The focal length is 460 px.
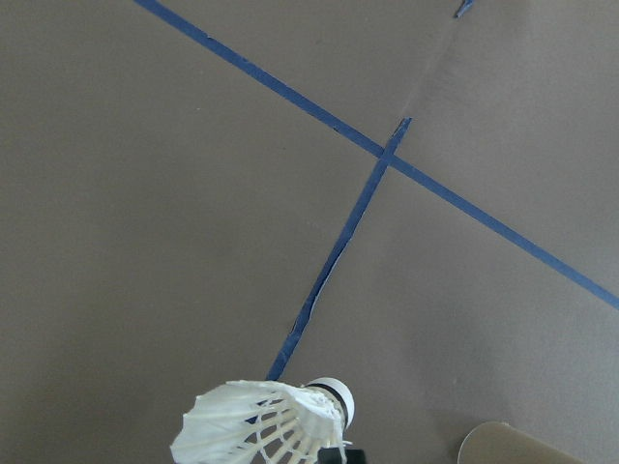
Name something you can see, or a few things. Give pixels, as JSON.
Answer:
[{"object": "held ball", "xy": [271, 420]}]

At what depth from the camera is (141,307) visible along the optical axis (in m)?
0.325

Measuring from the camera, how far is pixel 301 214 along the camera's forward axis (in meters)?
0.358

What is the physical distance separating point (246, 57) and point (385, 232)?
17.8 cm

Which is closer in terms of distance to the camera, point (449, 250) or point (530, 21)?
point (449, 250)

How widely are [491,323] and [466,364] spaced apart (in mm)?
42

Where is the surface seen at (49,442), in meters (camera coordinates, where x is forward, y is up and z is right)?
(0.304, -0.135, -0.174)

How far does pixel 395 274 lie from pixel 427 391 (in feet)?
0.328

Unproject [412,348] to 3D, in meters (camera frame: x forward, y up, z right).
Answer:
(0.371, -0.088, 0.084)

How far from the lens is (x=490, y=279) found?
39.3 cm

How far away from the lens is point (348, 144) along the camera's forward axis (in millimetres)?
372

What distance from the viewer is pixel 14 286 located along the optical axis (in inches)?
12.08

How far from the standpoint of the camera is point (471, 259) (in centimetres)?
39.1

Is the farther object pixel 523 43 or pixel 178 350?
pixel 523 43

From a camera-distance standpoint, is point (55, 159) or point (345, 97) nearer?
point (55, 159)

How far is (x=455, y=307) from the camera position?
0.383m

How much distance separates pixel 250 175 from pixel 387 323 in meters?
0.160

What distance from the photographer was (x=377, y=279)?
1.209 ft
